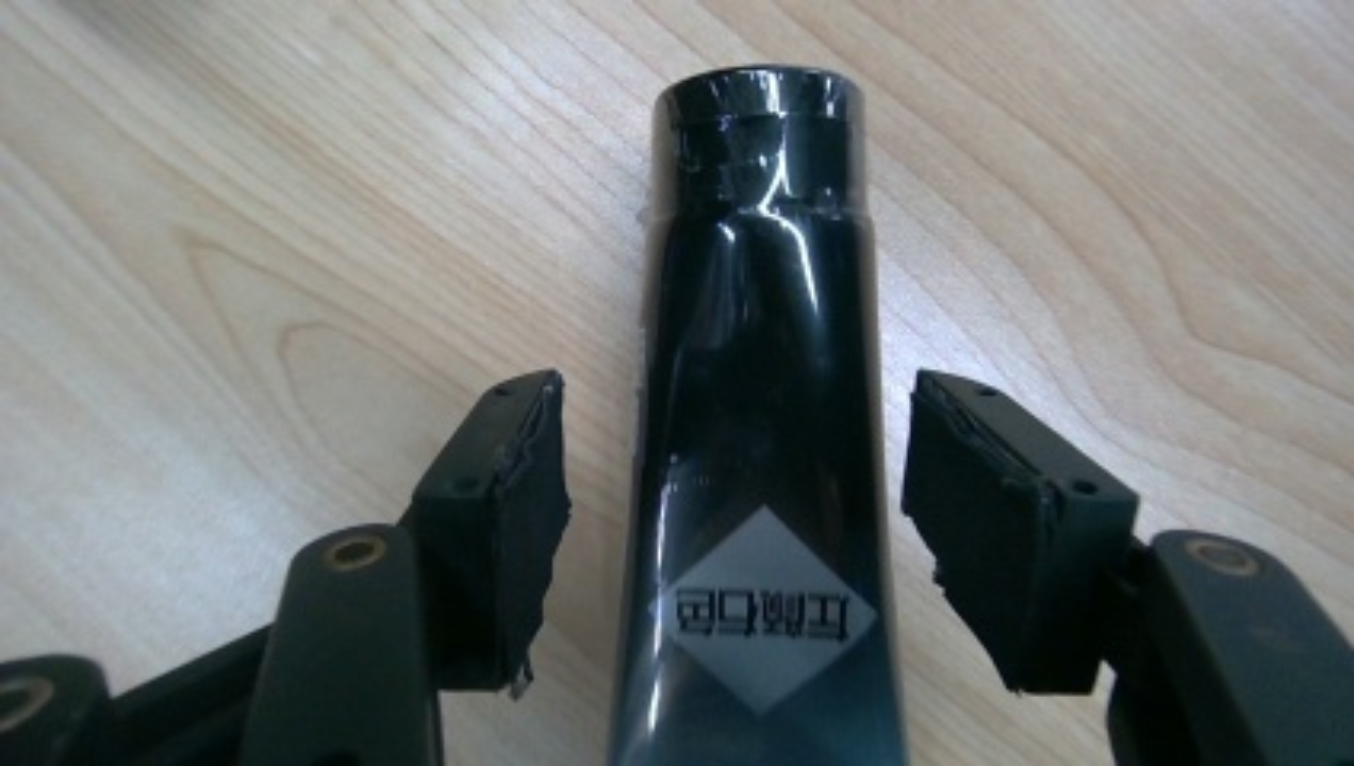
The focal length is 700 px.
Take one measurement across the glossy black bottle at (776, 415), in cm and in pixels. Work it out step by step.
Physical size ≈ 3.5 cm
Edges: (639, 417), (878, 414)
Apparent size = √((878 − 639)² + (417 − 414)²) = 239 px
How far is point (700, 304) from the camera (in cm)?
11.1
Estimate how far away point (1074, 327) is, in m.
0.146
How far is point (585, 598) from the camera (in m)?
0.142
